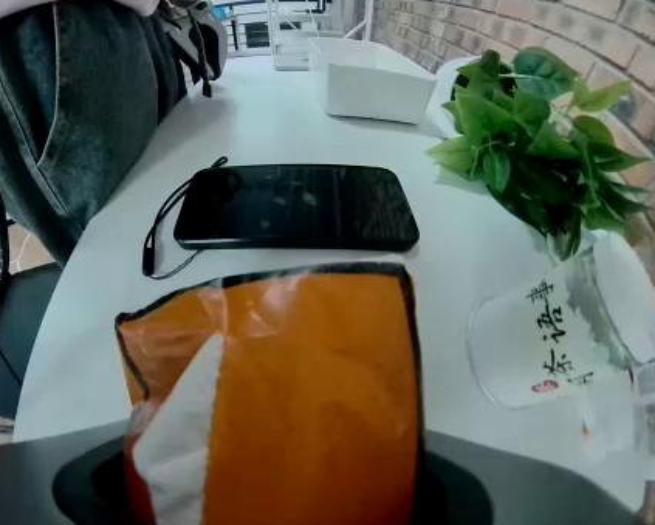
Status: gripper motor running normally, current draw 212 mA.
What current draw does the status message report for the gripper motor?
212 mA

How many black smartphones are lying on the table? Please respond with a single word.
One

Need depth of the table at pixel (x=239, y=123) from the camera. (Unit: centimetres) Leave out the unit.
25.1

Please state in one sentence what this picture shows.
The picture shows a white table beside a brick wall, with an orange package, a black smartphone, a white container, a clear cup and green foliage on it.

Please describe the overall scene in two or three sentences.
A white table holds an orange package with dark edging, a black smartphone with a wrist strap, a white open container, green leaves and a clear cup bearing dark East Asian characters. A person in dark denim is partly visible on the left, and a brick wall runs along the right. The dark parts of a gripper appear at the bottom of the view.

